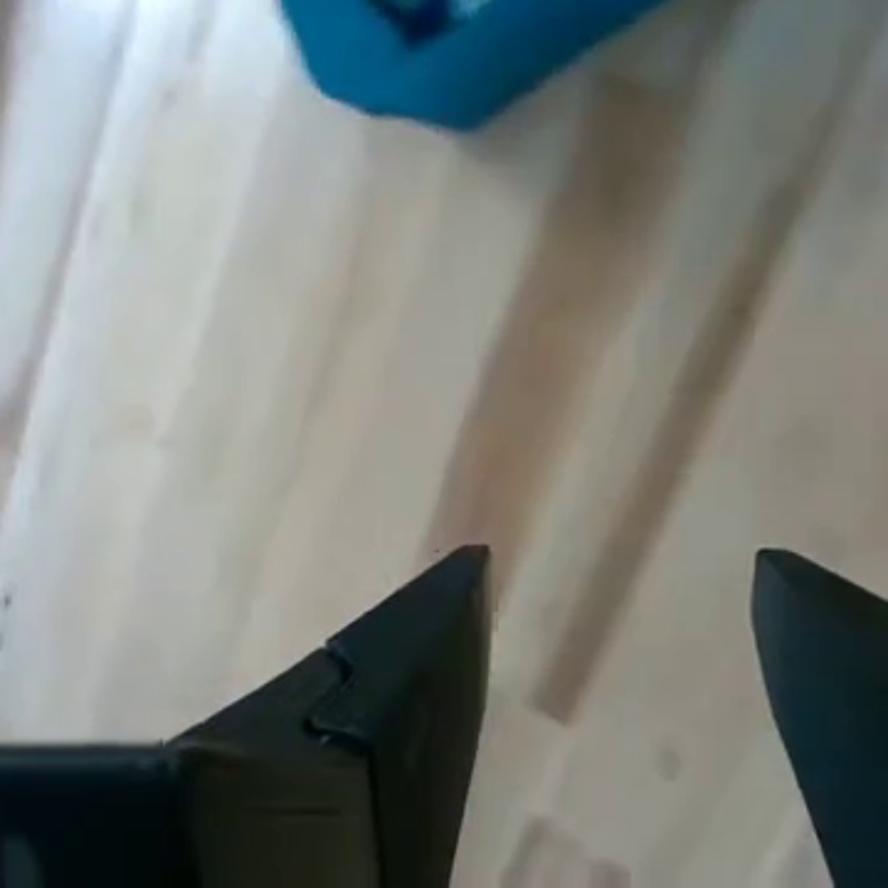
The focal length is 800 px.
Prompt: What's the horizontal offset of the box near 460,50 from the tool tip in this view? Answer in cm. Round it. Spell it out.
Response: Four centimetres left

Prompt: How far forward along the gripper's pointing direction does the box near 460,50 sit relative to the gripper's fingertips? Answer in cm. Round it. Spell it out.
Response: Seventeen centimetres

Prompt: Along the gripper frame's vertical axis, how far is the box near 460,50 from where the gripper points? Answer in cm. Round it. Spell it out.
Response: Nine centimetres up

